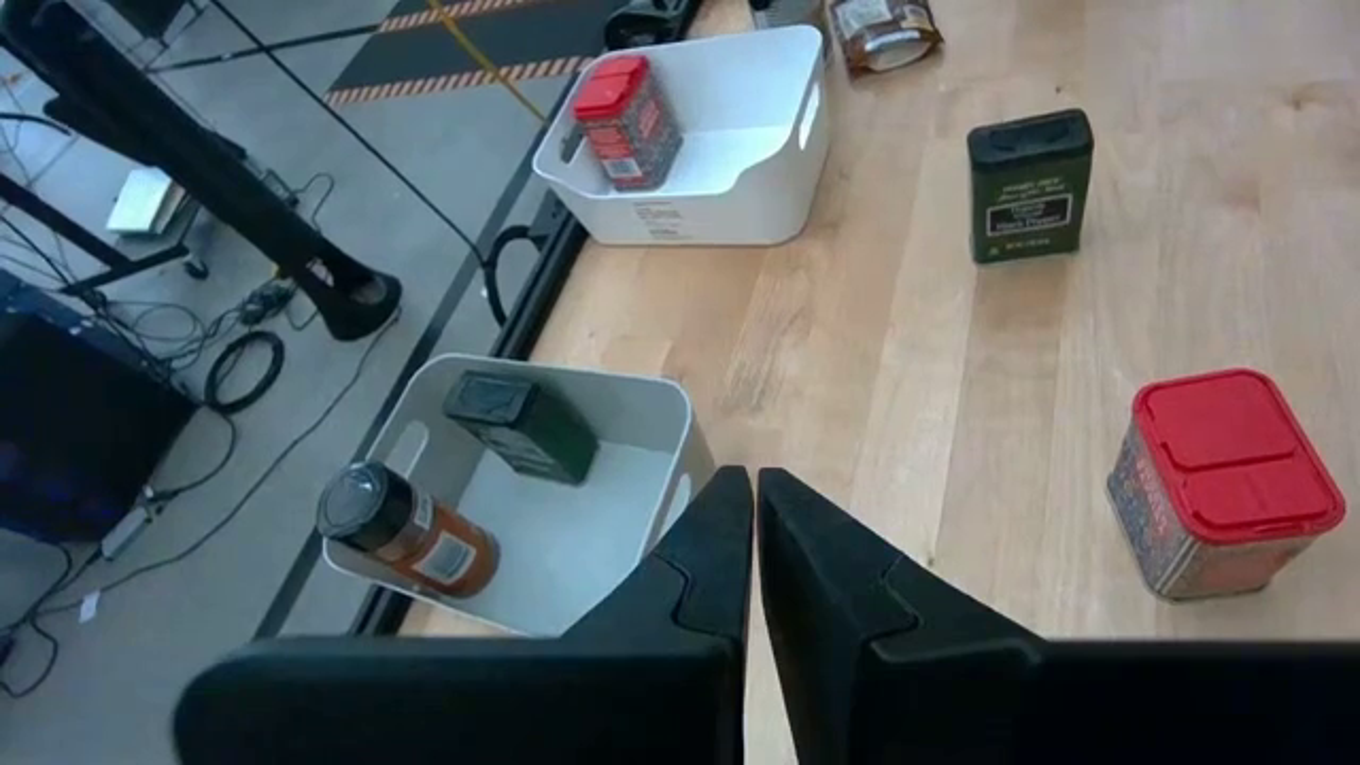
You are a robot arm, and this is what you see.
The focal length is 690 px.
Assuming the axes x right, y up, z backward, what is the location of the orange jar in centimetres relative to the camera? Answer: (-15.3, -6.4, -34.3)
